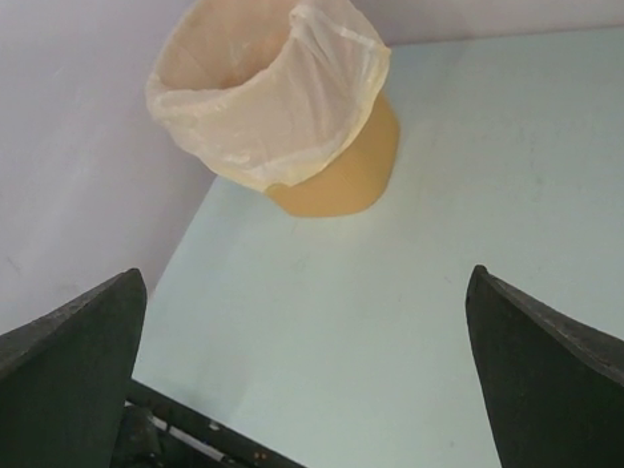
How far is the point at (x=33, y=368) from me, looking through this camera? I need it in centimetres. 8.9 cm
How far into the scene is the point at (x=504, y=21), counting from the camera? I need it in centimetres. 87.9 cm
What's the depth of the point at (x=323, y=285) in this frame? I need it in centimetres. 83.6 cm
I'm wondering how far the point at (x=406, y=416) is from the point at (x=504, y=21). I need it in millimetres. 610 mm
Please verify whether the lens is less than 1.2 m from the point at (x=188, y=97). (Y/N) Y
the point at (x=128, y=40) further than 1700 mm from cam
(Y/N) N
